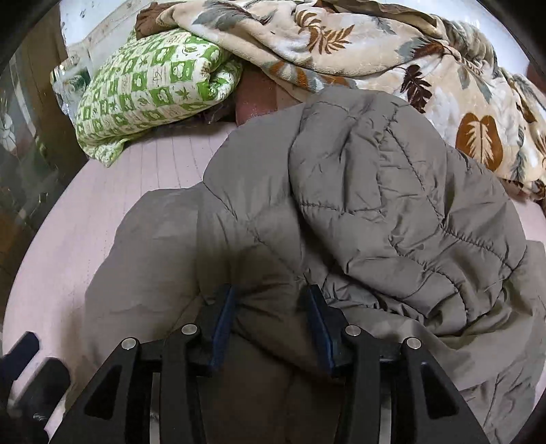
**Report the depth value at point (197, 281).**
About 5 in from the camera.

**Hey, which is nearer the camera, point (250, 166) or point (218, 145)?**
Closer: point (250, 166)

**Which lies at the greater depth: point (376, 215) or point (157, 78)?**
Looks like point (157, 78).

